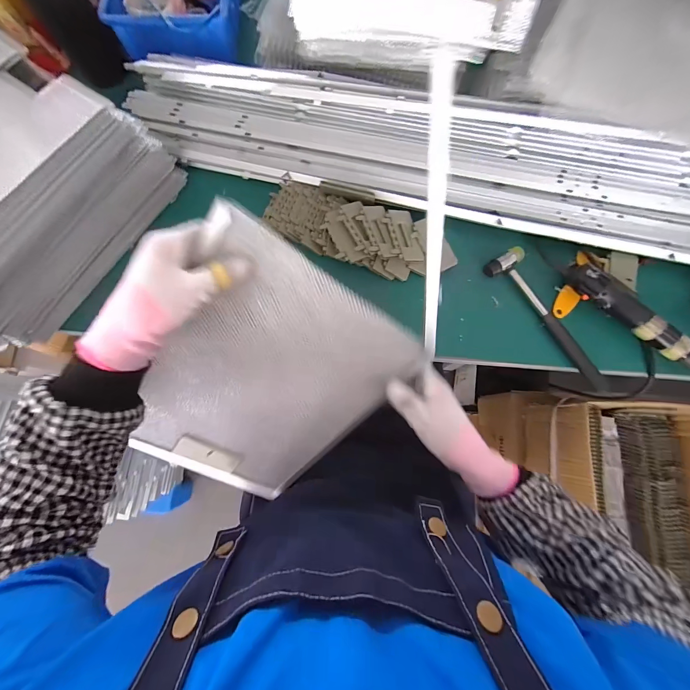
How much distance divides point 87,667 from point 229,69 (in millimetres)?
666

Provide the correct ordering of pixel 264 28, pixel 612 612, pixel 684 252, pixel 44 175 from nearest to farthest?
pixel 612 612, pixel 44 175, pixel 684 252, pixel 264 28

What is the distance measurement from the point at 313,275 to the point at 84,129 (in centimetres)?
34.0

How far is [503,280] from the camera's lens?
0.497 metres

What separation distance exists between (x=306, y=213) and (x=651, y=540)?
33.45 inches

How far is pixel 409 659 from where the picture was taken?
176 millimetres

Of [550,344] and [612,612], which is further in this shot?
[550,344]

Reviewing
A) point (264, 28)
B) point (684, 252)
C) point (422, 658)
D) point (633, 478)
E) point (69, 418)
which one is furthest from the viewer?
point (633, 478)

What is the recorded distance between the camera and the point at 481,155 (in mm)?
518

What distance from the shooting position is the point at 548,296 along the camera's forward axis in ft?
1.645

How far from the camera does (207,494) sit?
4.479 feet

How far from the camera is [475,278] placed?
50.7cm

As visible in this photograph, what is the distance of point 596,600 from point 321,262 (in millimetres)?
510

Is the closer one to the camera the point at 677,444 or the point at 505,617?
the point at 505,617

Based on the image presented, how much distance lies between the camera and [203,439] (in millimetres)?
432

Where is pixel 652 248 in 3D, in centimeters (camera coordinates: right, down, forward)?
(46.6, -14.6, 48.3)

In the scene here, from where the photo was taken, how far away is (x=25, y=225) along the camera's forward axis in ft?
1.263

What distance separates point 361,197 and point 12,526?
0.529m

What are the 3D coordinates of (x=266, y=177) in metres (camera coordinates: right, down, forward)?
(-0.128, -0.275, 0.523)

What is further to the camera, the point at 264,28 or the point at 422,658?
the point at 264,28

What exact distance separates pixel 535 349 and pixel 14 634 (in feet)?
2.004

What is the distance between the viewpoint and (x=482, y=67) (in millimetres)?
538

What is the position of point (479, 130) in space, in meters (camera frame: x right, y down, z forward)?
(0.212, -0.337, 0.501)
